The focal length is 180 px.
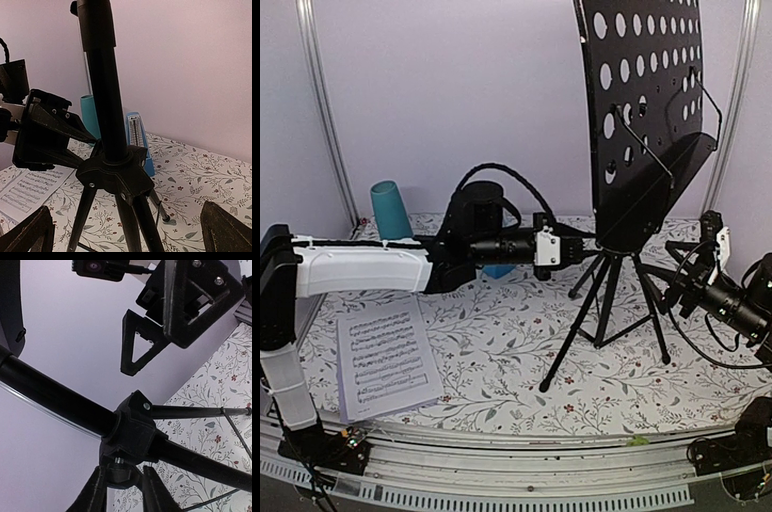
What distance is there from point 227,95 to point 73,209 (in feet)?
1.941

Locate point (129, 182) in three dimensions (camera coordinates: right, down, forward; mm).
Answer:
(3, 39, 120)

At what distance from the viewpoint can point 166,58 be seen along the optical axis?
631 mm

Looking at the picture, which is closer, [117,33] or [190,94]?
[190,94]

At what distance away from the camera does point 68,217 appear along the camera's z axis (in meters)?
0.423

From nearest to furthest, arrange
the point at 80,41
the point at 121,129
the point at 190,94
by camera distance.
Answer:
the point at 121,129, the point at 190,94, the point at 80,41

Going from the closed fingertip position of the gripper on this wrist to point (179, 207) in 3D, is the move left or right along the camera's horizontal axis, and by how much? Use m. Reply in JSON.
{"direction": "right", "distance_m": 0.139}

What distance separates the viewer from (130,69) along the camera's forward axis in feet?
2.535

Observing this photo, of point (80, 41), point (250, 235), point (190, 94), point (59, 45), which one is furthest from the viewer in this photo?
point (80, 41)

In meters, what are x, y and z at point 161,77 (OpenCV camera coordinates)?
(0.142, -0.191, 0.678)

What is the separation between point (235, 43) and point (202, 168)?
416 millimetres

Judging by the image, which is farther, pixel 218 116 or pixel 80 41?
pixel 80 41

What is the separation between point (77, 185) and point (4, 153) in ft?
1.487

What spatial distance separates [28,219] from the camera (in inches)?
2.91

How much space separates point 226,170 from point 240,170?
0.168 ft

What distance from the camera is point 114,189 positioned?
12.8 centimetres

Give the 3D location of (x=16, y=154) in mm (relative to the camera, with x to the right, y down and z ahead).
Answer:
(-136, 36, 192)

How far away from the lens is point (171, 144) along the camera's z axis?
71.3 cm

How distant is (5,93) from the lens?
219mm

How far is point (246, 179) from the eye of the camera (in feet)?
1.486

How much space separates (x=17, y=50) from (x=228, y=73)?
2.806 feet

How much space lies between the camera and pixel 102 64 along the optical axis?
0.103 meters

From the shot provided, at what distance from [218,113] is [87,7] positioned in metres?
0.593

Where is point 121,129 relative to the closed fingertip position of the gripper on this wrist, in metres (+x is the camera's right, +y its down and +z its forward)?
(-0.004, -0.049, 0.030)

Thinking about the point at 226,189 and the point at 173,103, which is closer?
the point at 226,189

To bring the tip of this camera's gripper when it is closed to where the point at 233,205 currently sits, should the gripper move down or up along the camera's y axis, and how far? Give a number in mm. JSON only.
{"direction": "down", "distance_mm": 159}

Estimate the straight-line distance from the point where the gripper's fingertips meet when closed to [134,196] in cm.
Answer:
2.0
